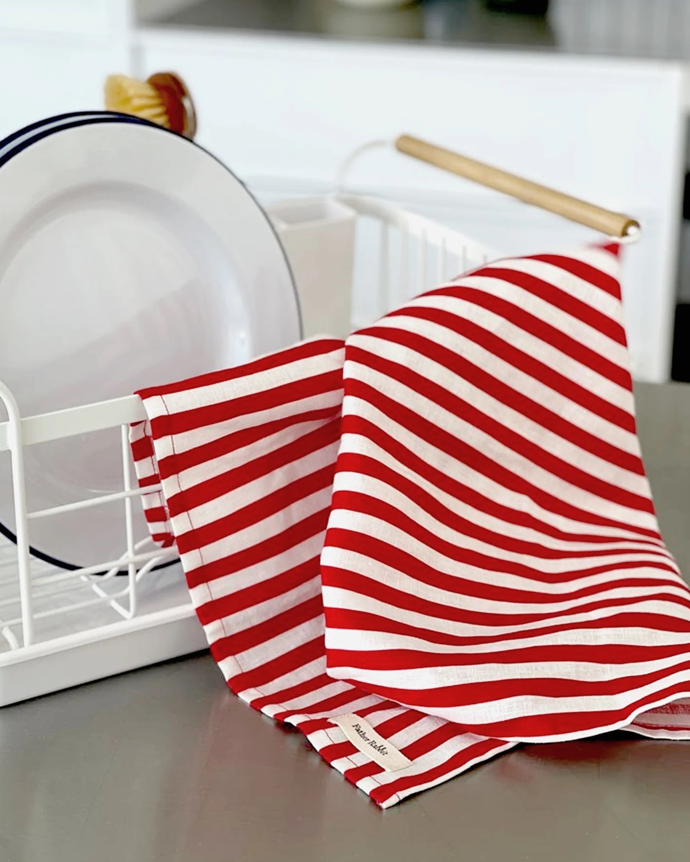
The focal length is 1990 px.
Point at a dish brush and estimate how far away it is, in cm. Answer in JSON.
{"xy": [153, 101], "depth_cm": 140.9}
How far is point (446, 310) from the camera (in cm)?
130.3
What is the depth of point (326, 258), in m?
1.55
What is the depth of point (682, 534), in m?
1.43
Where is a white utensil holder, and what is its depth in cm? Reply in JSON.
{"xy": [319, 260], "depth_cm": 154.1}
